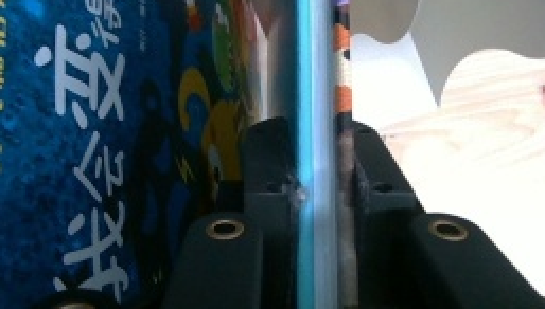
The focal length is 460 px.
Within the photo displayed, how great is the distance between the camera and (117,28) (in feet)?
0.495

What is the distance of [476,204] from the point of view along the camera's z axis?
39.7 cm

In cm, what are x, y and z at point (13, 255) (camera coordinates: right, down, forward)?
(-5.7, 2.2, 10.2)

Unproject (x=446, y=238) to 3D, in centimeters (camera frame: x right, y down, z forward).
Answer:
(2.7, 1.3, 7.2)

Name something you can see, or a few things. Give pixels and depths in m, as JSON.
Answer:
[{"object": "blue book", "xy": [28, 102], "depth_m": 0.110}]

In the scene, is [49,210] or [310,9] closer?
[310,9]

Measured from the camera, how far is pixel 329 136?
0.085 metres

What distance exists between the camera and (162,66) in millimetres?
182

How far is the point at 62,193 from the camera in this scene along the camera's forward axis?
11.8cm

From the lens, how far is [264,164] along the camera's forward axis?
90 mm

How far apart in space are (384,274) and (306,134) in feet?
0.093

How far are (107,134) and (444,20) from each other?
0.307 m

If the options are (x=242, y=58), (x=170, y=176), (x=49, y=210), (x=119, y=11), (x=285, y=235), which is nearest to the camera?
(x=285, y=235)

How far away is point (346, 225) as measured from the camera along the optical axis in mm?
82

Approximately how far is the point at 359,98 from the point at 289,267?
32.1cm

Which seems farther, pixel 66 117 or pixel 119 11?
pixel 119 11

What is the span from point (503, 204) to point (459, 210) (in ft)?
0.145

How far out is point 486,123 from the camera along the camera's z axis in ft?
1.351
